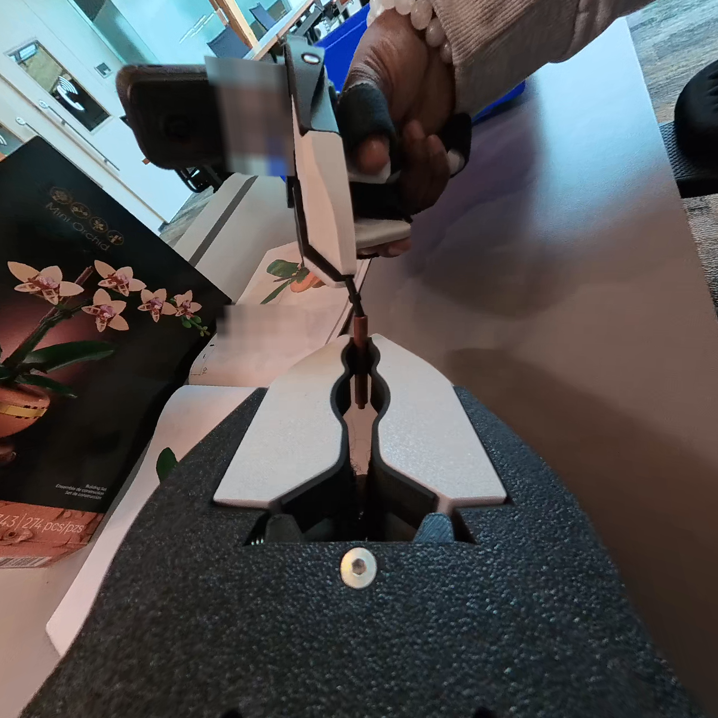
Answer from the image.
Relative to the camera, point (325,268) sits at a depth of twelve centimetres.
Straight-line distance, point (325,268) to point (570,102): twenty-nine centimetres.
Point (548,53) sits eighteen centimetres from the camera.
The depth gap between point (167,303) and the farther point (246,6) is three hundred seventy-three centimetres.
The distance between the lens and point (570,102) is twenty-five centimetres.
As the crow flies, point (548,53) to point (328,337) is twenty-two centimetres.
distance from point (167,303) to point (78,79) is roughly five hundred seventy-seven centimetres
